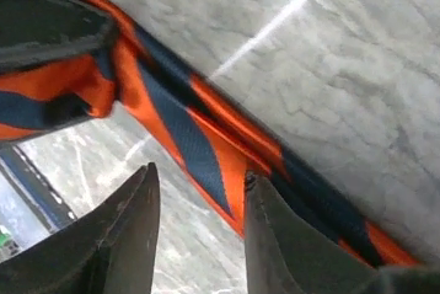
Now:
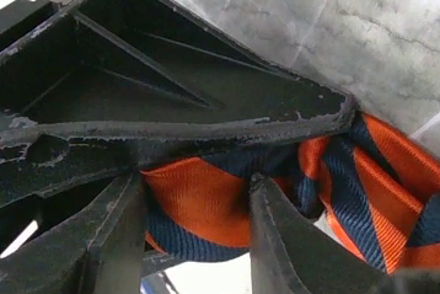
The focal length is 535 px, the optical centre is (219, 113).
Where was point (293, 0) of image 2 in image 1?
out of view
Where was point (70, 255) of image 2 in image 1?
on the gripper
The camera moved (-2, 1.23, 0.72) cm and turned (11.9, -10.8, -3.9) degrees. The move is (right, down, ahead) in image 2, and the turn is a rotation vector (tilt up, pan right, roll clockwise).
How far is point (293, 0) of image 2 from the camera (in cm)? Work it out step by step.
Same point in image 1: out of view, so can't triangulate
Estimated depth ≈ 15.6 cm
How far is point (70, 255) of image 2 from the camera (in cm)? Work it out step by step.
Same point in image 1: it moves with the camera, so can't triangulate
Estimated depth ≈ 8.5 cm
